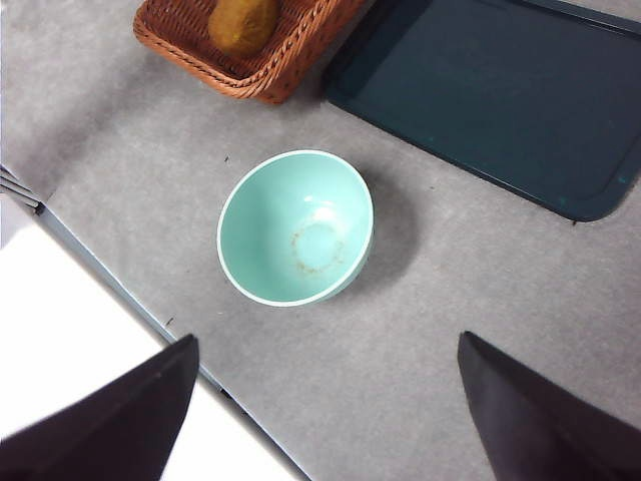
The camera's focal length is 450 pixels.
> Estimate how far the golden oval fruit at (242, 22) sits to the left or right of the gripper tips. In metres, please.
It comes to 0.080 m to the left.
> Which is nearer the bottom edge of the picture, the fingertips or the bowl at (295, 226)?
The fingertips are closer to the bottom edge than the bowl at (295, 226).
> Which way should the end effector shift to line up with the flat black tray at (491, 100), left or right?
Should be right.
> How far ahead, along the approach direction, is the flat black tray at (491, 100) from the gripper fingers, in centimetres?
Looks like 27.5 cm.
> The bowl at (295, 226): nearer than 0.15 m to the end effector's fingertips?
no
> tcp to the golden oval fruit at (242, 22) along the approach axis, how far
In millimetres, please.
About 366 mm, forward only.
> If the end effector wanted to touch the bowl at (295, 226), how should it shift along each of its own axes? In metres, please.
The gripper should go 0.028 m to the left, 0.055 m down and 0.253 m forward.
